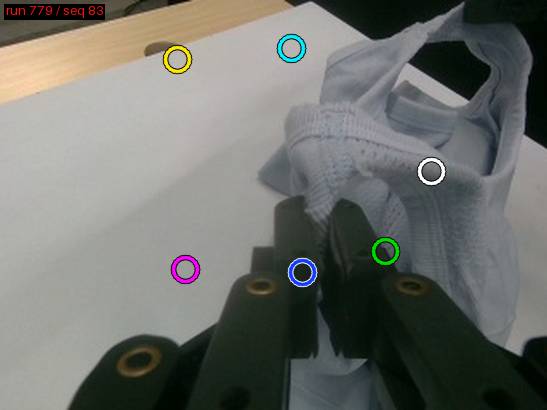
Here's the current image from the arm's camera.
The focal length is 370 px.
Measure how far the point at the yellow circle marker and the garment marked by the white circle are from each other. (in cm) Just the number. 35
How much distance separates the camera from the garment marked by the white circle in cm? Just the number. 11
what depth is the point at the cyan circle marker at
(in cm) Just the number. 46
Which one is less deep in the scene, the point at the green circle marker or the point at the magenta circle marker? point at the green circle marker
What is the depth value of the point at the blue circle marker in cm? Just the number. 8
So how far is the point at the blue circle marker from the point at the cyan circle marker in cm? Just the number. 43
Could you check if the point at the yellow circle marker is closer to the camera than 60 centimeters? Yep
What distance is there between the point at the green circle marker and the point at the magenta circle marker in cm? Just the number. 20
